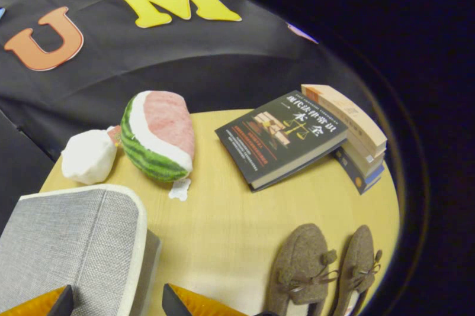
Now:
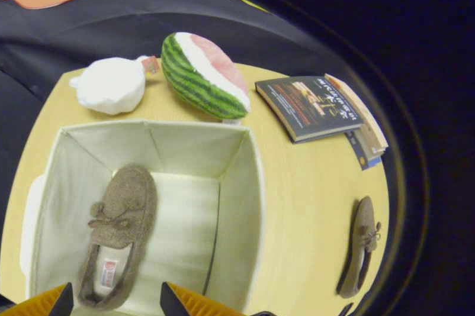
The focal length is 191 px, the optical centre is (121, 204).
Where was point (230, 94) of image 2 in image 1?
[163, 156]
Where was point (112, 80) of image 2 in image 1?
[80, 155]
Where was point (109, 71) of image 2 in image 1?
[79, 146]
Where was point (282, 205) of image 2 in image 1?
[228, 263]
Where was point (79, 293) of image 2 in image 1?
hidden
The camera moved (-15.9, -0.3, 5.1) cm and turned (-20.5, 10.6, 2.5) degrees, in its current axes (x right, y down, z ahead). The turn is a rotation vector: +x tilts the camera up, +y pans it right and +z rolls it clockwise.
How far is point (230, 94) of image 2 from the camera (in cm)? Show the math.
Match in image 1: (163, 156)
Lens distortion: too large to triangulate
Depth ≈ 20.7 cm
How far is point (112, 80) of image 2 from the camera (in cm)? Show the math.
Match in image 1: (80, 155)
Lens distortion: too large to triangulate
Depth ≈ 28.0 cm
